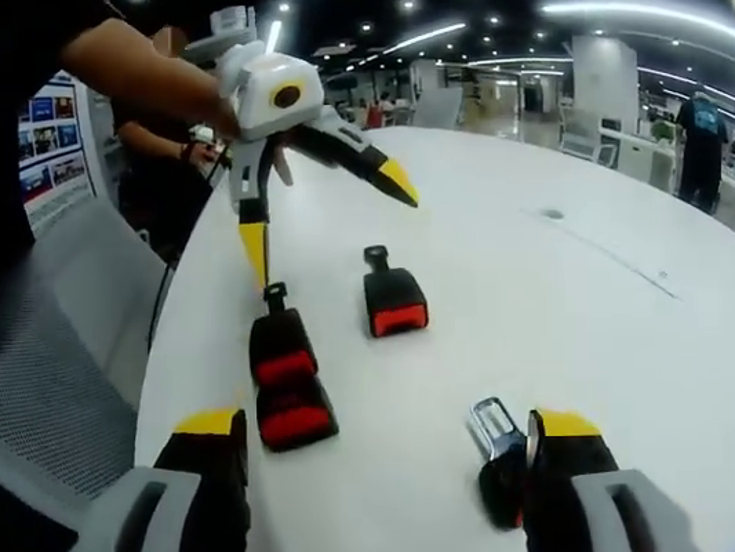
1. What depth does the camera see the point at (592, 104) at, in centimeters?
271.5 centimeters
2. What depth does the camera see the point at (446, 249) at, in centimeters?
35.2 centimeters
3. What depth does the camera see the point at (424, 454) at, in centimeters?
15.4 centimeters
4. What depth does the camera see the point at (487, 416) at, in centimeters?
16.6 centimeters
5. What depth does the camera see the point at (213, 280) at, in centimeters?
37.7 centimeters
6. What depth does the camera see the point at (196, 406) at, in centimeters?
20.1 centimeters
